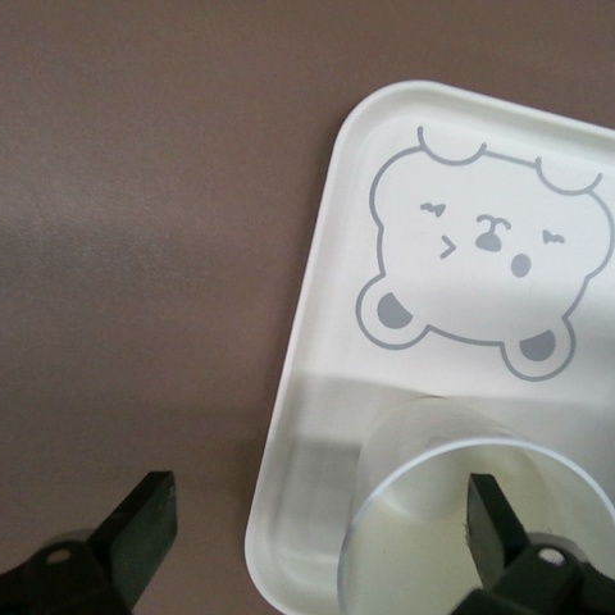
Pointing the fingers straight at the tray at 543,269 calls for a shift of 9.0 cm to the right and 7.6 cm up.
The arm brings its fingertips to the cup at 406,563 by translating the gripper 3.1 cm to the right, 3.7 cm down and 2.4 cm forward.
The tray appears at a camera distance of 20.6 cm.
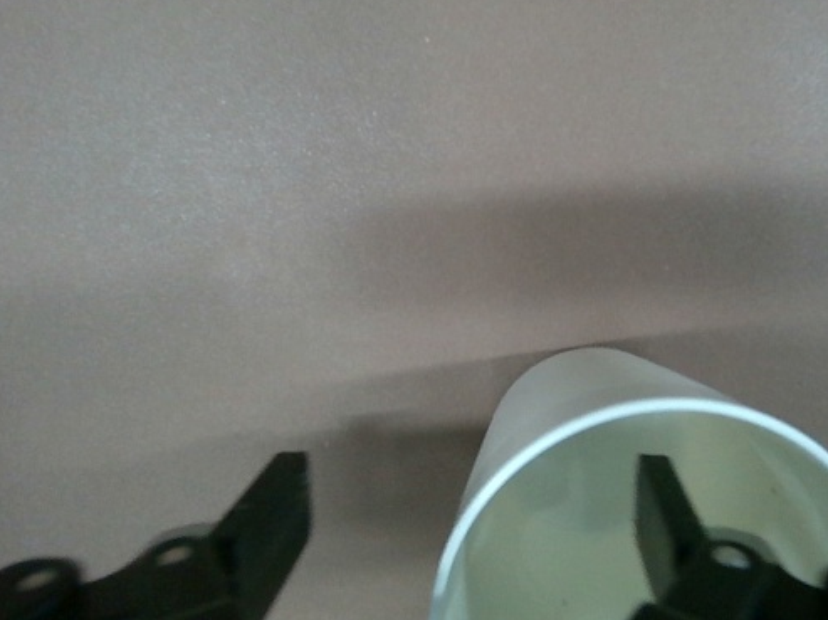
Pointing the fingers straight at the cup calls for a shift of 1.7 cm to the right and 2.5 cm down.
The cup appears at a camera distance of 17.7 cm.
